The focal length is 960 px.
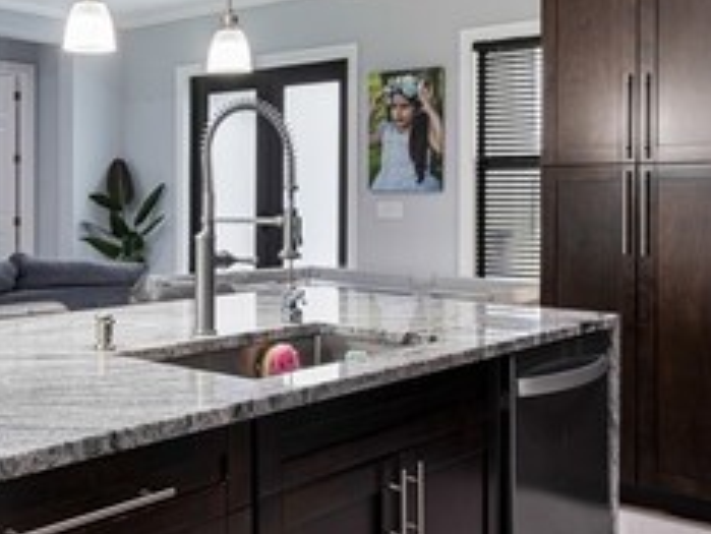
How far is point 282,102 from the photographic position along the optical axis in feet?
25.8

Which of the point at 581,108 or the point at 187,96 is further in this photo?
the point at 187,96

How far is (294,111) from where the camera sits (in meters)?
7.82

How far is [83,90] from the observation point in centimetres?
834

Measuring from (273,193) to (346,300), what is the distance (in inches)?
201

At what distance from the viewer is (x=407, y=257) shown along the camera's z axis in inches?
283

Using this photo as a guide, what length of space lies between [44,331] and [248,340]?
1.69 ft

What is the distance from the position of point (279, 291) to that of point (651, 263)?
155 cm

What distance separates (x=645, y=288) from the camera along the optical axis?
4.14m

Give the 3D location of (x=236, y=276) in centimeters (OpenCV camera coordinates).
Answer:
(-67, 5, 526)

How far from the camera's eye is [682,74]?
13.2 ft

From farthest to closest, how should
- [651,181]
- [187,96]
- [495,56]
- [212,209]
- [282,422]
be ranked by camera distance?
[187,96] → [495,56] → [651,181] → [212,209] → [282,422]

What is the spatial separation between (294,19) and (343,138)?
3.53 feet

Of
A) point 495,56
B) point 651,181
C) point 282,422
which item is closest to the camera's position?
point 282,422

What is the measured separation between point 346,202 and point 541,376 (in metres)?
5.02

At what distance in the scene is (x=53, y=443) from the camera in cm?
132

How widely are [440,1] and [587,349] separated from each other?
14.9 ft

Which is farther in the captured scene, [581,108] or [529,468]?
[581,108]

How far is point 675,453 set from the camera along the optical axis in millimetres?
4163

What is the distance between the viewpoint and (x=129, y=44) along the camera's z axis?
337 inches

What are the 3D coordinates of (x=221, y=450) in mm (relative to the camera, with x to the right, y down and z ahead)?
(-236, 312, 1656)

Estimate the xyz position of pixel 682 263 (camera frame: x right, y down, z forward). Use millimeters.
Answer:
(1197, -27, 4061)

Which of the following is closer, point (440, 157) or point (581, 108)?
point (581, 108)
